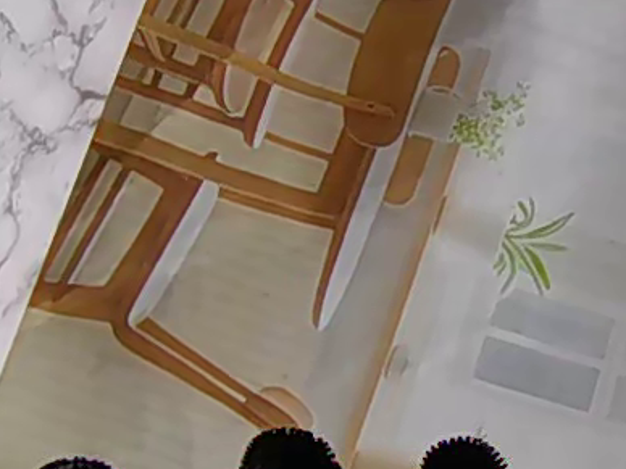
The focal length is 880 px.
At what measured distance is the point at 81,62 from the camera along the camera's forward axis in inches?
18.11

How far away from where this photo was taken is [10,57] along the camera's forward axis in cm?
39.9

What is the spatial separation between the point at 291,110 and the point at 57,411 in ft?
0.945

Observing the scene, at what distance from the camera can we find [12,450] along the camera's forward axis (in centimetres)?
62.1

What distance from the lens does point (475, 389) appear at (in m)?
0.664

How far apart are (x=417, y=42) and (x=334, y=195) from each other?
15.0cm

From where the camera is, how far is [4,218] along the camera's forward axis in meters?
0.438

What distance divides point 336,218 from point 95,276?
0.179m

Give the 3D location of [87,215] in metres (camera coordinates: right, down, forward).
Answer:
(-0.154, -0.012, 0.690)

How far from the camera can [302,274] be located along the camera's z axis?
0.700 meters

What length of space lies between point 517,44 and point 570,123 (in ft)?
0.267

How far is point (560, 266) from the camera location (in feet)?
2.253

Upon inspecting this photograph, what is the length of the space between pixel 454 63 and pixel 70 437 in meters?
0.408

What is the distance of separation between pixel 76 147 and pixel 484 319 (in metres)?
0.333

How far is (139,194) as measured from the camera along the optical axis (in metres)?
0.705

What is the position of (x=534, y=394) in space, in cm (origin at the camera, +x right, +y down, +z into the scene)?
(17.0, 12.3, 65.7)

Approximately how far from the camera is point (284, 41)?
758 mm

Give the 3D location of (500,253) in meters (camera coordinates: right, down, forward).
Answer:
(0.151, 0.015, 0.696)
